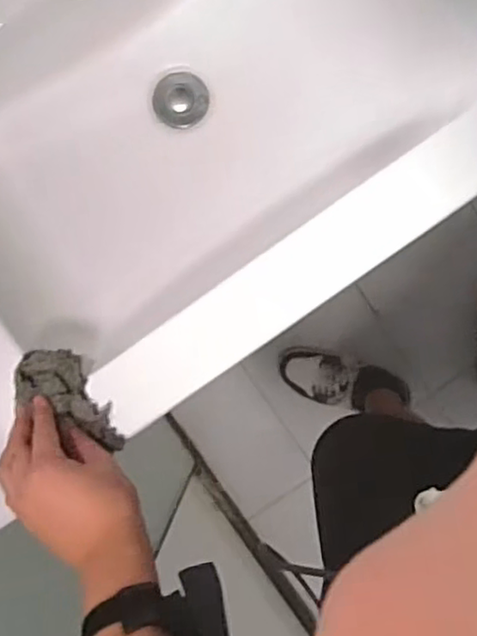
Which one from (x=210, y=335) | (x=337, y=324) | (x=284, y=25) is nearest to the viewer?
(x=210, y=335)

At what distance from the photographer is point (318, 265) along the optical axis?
64.4 cm

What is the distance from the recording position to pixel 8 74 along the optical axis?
0.678 metres

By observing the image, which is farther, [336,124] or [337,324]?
[337,324]

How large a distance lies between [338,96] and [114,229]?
0.984 ft

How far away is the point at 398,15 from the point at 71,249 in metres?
0.436

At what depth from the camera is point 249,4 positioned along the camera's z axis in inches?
27.85

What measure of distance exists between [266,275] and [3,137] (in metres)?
0.311

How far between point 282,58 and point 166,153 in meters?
0.173

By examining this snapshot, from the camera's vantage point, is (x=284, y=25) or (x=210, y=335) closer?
(x=210, y=335)

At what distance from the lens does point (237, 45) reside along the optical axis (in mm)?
733

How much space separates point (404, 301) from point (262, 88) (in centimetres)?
72.7

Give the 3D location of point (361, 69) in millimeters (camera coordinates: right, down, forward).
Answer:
(139, -282, 717)

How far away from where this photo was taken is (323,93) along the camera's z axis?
2.449 ft

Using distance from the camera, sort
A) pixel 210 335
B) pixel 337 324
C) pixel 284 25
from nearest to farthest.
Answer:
pixel 210 335, pixel 284 25, pixel 337 324

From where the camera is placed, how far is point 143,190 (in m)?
0.784

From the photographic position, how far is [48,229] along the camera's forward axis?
2.420 ft

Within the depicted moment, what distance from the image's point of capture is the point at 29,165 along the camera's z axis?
0.718m

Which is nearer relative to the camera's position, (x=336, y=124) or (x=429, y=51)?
(x=429, y=51)

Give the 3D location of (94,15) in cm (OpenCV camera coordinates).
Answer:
(-14.8, -32.1, 68.9)

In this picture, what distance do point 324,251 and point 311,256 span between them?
1.4 cm

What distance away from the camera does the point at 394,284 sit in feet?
4.454

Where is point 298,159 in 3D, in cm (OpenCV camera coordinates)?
(7.5, -19.5, 78.5)
